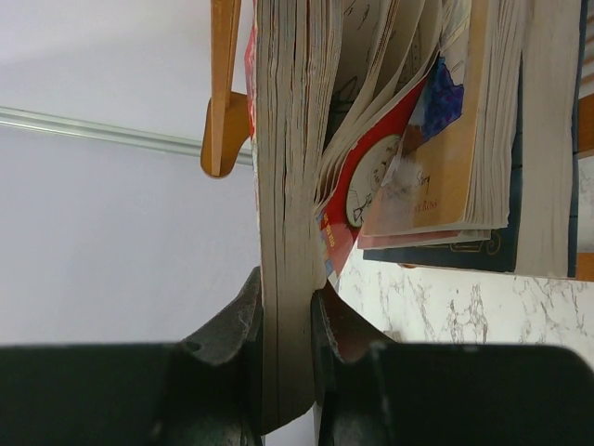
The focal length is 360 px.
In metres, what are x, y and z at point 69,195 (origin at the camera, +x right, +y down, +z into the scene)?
(-0.465, -0.058, 0.740)

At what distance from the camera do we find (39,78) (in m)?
0.545

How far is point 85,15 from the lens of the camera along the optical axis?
1.205ft

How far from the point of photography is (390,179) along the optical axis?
0.611 ft

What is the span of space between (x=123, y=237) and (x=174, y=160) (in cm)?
19.6

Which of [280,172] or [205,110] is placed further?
[205,110]

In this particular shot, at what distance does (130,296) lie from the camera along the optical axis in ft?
2.494

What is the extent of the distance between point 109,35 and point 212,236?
0.468 m

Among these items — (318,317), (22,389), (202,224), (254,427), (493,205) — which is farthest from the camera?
(202,224)

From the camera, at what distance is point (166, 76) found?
0.484m

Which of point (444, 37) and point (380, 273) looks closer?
point (444, 37)

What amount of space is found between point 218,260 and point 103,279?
9.37 inches

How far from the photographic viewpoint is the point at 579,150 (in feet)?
0.422

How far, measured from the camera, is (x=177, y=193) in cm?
78.8

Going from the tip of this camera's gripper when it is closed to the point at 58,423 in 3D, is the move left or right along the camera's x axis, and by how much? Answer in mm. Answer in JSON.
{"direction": "left", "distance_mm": 18}

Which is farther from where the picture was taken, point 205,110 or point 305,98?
point 205,110

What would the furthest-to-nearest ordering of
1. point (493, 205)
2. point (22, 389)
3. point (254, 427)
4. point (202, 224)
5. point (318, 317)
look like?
point (202, 224) > point (493, 205) > point (318, 317) > point (254, 427) > point (22, 389)

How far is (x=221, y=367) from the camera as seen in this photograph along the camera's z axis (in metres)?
0.043

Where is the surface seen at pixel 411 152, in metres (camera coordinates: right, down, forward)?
(0.053, -0.032, 0.165)

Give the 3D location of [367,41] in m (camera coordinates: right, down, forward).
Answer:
(0.026, -0.065, 0.129)

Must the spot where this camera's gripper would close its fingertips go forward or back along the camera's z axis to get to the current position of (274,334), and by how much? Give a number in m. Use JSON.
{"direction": "back", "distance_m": 0.045}

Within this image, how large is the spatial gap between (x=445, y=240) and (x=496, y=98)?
0.057 metres

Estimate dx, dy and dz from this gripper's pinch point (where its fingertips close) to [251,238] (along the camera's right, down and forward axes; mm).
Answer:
(-98, 12, 672)

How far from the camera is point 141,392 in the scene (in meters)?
0.032

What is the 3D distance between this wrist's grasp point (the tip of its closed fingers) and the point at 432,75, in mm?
102

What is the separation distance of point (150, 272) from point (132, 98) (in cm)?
36.5

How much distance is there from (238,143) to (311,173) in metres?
0.362
